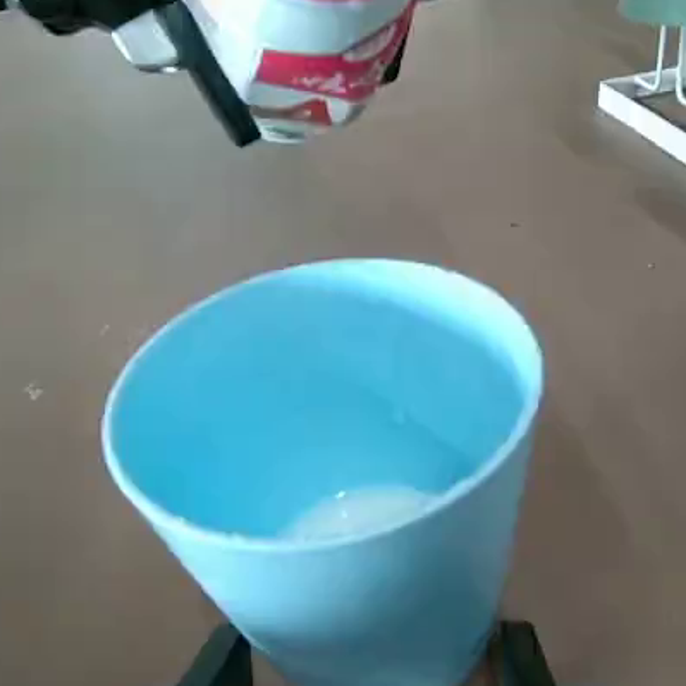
<question>If you want to line up with the blue ceramic cup seen at [329, 461], is it a left or a right move?</question>
<answer>Left.</answer>
